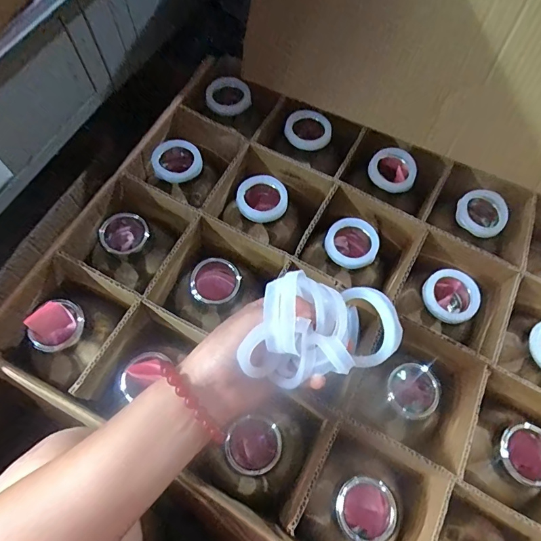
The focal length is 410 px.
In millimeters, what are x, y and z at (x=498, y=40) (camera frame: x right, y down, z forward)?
(235, -237, 419)

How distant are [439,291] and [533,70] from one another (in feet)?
0.812

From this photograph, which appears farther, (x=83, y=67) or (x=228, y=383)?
(x=83, y=67)

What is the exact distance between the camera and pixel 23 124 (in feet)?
1.534

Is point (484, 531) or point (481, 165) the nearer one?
point (484, 531)

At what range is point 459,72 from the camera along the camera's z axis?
446 millimetres

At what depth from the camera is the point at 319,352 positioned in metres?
0.292

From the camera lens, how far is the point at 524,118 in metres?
0.442

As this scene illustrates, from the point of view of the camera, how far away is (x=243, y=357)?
0.278 m

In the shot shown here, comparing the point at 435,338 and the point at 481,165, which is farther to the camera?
the point at 481,165

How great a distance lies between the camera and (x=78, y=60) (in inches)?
19.51

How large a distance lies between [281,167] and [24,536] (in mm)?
408

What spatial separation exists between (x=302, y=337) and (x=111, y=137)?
47.0 centimetres

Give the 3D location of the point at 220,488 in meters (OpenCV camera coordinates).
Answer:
(-0.048, 0.208, 0.388)

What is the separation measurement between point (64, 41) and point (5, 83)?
0.289 ft

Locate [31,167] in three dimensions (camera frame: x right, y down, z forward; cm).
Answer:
(-28.6, -12.3, 48.7)

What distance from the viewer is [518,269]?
1.432ft

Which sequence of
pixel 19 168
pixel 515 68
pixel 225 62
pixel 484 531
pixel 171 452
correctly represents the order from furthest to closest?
1. pixel 225 62
2. pixel 19 168
3. pixel 515 68
4. pixel 484 531
5. pixel 171 452

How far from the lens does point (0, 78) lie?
1.411 ft

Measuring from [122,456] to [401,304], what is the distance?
1.086 feet

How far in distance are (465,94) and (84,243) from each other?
456mm

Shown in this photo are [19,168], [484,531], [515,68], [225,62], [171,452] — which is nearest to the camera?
[171,452]

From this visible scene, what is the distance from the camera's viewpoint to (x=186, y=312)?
0.443 meters
